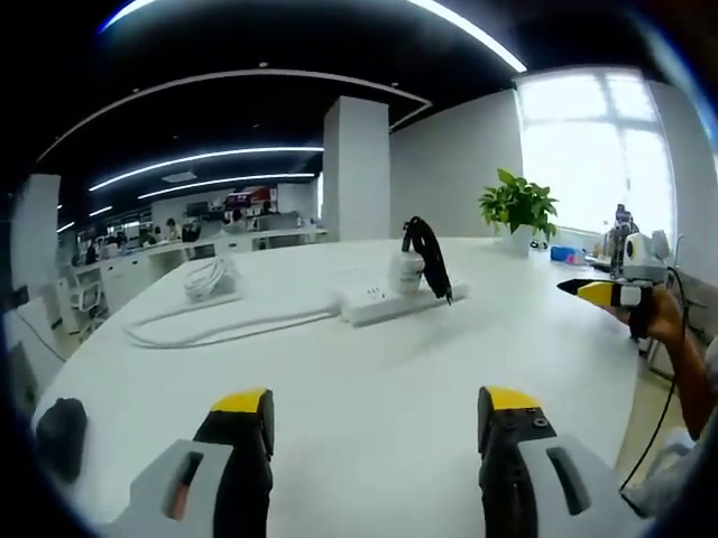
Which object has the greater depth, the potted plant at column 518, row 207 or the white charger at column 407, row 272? the potted plant
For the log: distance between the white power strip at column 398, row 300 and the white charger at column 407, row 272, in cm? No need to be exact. 4 cm
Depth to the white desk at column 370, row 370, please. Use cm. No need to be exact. 19 cm
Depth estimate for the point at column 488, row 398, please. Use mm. 90 mm
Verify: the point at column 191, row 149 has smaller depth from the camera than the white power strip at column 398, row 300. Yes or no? no
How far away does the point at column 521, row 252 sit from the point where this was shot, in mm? 857 mm
